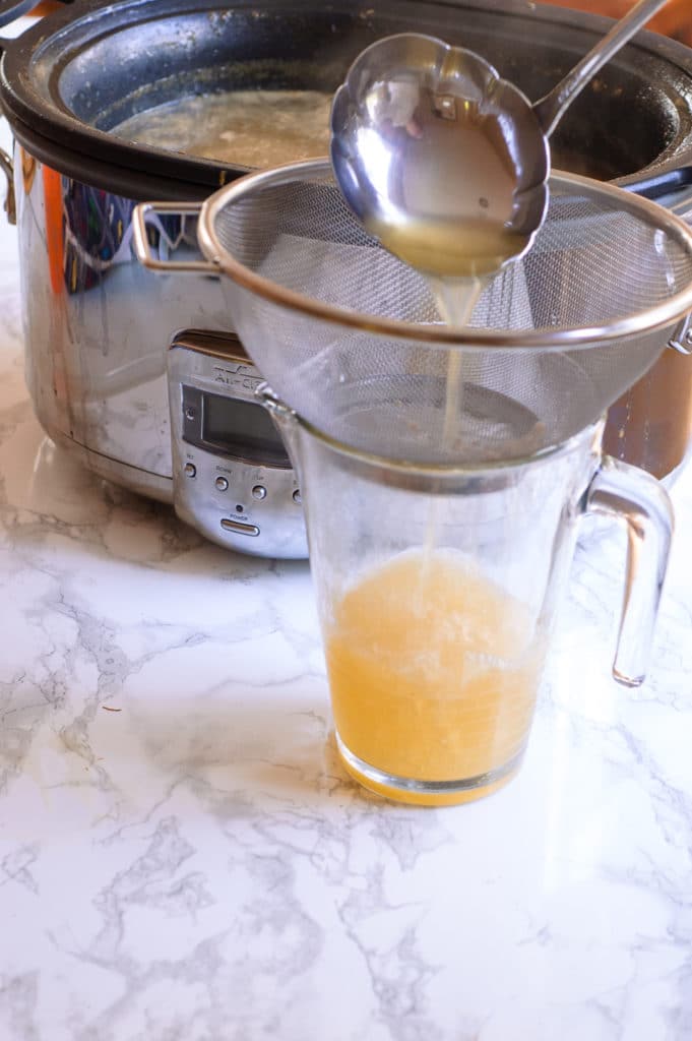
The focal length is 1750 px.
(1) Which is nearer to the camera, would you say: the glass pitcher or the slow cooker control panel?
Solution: The closer one is the glass pitcher.
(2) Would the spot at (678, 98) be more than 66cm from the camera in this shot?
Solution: yes
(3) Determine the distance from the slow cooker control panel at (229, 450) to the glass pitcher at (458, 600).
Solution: Roughly 19.3cm.
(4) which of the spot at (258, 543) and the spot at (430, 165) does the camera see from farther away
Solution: The spot at (258, 543), by depth.
